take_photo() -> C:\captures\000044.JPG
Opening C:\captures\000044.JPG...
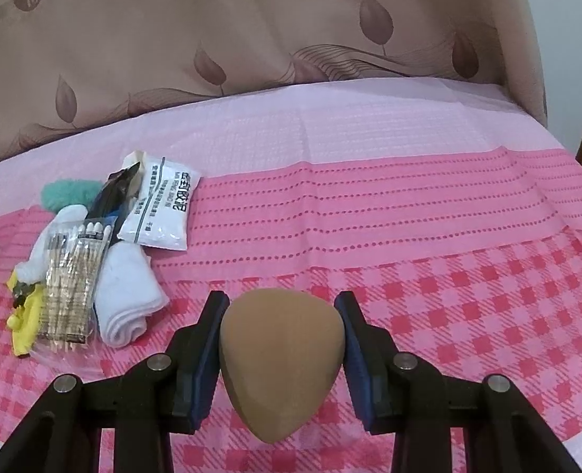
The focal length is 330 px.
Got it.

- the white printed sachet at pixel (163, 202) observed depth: 10 in
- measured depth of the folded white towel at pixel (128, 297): 7 in
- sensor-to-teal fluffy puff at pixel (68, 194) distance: 10 in
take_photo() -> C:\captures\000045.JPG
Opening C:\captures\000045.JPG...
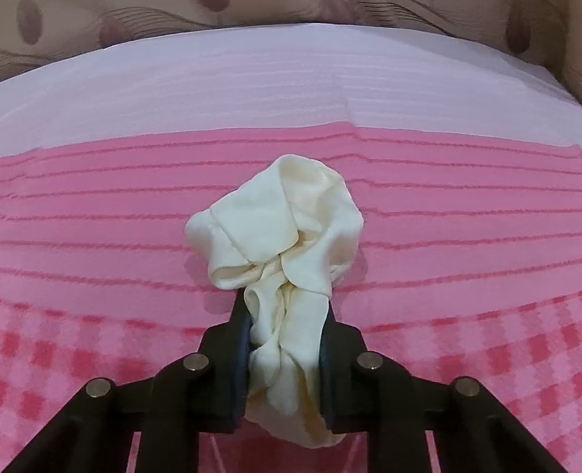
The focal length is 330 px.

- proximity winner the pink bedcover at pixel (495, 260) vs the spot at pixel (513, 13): The pink bedcover at pixel (495, 260)
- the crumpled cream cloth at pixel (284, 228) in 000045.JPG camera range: 4 in
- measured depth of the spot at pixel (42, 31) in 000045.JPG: 11 in
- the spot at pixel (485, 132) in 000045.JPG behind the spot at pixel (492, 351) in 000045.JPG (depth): 3 in
